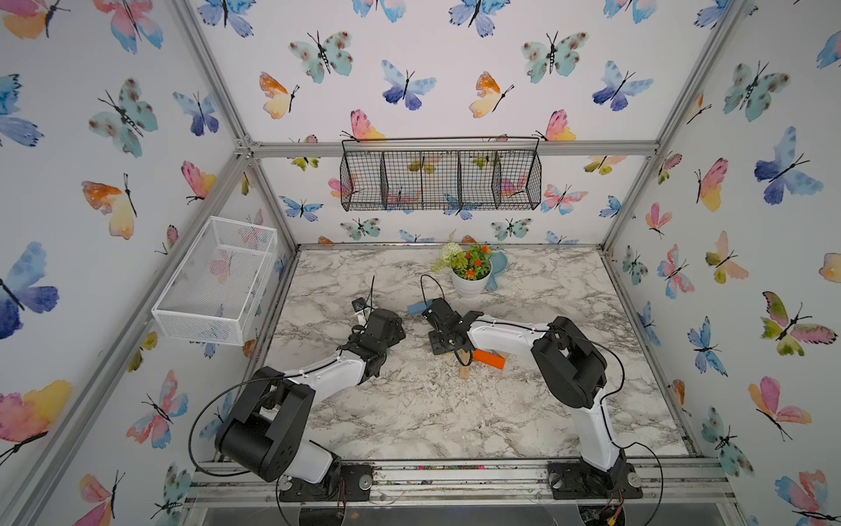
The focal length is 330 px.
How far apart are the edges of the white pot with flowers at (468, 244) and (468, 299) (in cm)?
19.1
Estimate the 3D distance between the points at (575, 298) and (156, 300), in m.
1.093
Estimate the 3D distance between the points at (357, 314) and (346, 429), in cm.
29.3
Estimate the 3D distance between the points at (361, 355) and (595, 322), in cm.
75.0
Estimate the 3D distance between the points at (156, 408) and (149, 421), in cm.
2.6
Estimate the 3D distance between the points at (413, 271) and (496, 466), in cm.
64.6
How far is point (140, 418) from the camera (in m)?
0.640
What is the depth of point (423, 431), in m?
0.830
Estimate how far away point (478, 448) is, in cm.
80.8
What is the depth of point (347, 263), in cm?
119.3
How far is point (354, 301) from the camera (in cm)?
82.7
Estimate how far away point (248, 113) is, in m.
0.897
